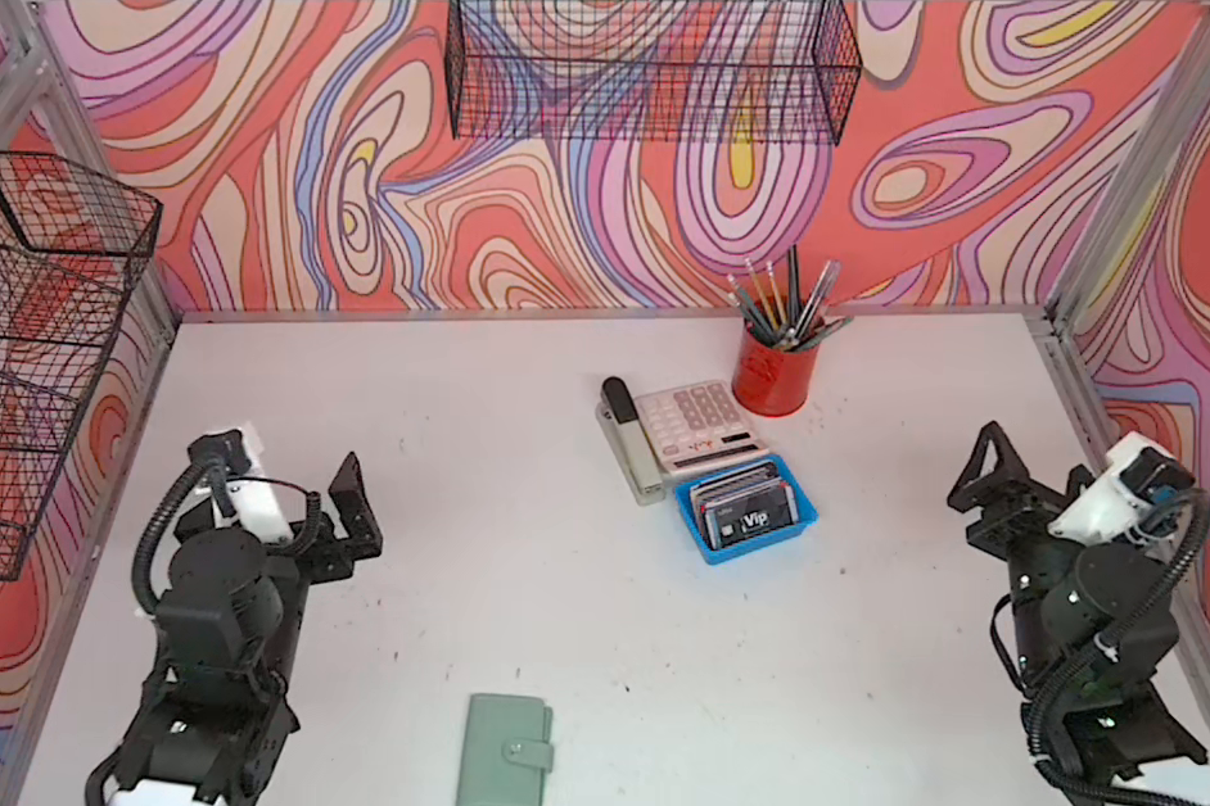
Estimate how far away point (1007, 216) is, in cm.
118.7
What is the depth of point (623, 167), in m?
1.128
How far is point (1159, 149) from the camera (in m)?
1.080
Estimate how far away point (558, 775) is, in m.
0.867
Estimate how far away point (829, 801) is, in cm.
84.2
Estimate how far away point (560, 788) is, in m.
0.850
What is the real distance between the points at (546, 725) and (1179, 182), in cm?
91.8
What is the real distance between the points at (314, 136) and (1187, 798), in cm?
100.6
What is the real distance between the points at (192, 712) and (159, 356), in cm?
77.0
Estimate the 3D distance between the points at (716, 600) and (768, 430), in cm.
23.1
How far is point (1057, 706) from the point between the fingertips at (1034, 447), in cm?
24.0
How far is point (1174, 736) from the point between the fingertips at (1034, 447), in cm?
25.1
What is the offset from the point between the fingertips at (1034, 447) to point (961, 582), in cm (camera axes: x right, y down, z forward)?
2.8, 15.2, 21.8
